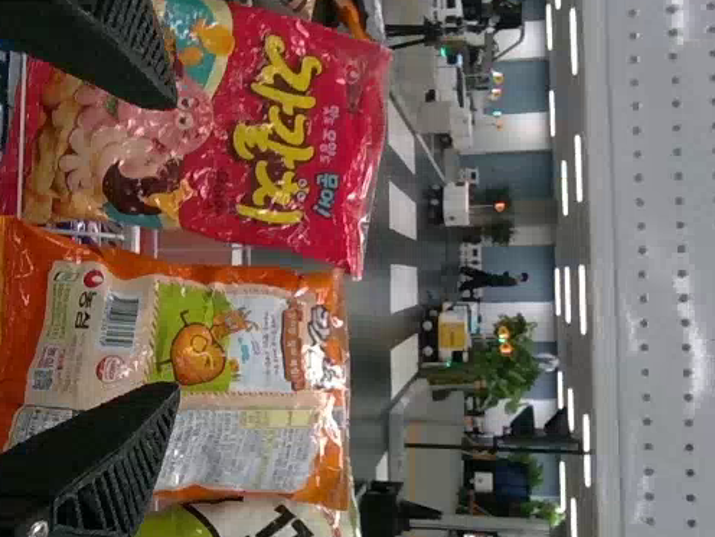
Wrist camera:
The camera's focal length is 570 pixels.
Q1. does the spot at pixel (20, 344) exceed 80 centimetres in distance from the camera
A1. nope

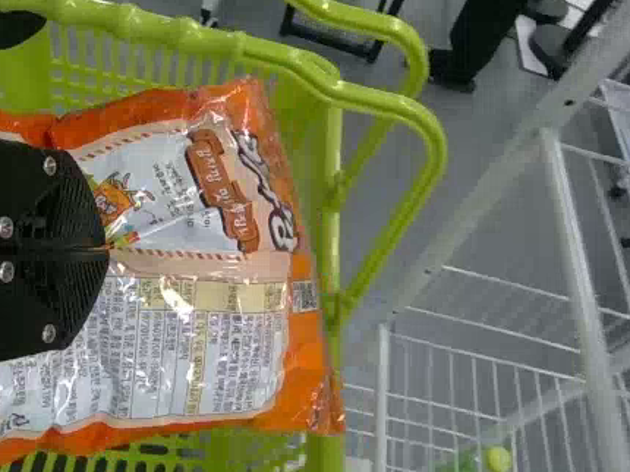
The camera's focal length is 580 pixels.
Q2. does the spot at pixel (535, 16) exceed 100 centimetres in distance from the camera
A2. yep

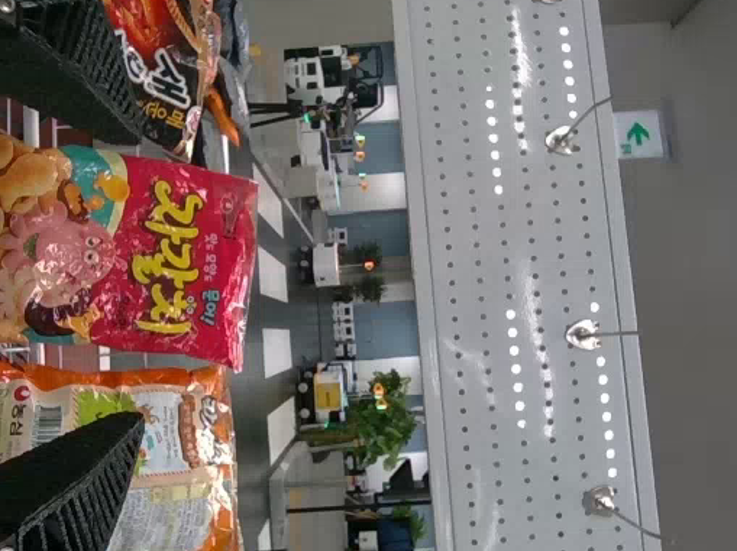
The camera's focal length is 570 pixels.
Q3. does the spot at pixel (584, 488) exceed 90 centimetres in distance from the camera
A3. nope

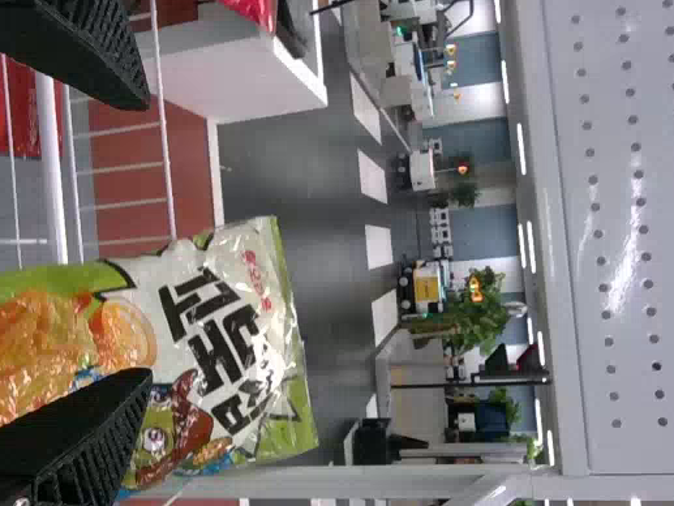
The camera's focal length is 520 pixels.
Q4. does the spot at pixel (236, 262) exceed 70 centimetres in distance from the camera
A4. nope

